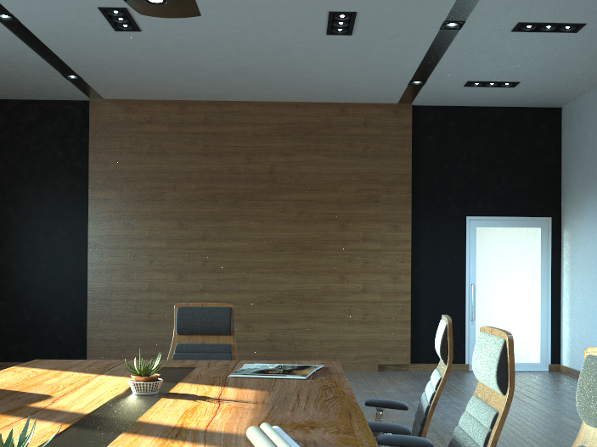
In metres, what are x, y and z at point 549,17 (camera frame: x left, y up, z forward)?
(-2.32, 1.90, 7.01)

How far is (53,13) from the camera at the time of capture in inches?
282

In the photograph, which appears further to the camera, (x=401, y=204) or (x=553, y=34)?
(x=401, y=204)

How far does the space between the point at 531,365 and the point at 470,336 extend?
96cm

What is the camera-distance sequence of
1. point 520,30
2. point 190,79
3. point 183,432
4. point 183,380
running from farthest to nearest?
point 190,79 > point 520,30 > point 183,380 > point 183,432

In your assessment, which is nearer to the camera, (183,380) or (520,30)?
(183,380)

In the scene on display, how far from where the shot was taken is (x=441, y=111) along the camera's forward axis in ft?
34.7

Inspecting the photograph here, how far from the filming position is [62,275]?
34.2 ft

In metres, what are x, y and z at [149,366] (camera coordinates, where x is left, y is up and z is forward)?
(0.65, -0.62, 3.26)

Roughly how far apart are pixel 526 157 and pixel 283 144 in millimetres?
3421

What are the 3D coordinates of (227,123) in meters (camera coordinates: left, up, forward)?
(0.98, 1.37, 10.47)

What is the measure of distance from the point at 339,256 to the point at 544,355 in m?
3.21

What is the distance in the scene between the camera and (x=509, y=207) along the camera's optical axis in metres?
10.5

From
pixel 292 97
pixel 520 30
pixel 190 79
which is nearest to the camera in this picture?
pixel 520 30

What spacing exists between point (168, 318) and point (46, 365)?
6148 mm

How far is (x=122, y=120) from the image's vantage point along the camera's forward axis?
1048cm

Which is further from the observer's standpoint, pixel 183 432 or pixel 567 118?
pixel 567 118

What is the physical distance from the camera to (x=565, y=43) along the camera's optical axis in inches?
306

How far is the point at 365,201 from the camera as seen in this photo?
1040 centimetres

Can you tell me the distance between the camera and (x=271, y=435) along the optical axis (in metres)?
2.11

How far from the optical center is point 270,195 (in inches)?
410

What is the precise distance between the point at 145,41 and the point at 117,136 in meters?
2.78

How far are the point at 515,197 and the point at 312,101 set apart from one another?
10.3ft
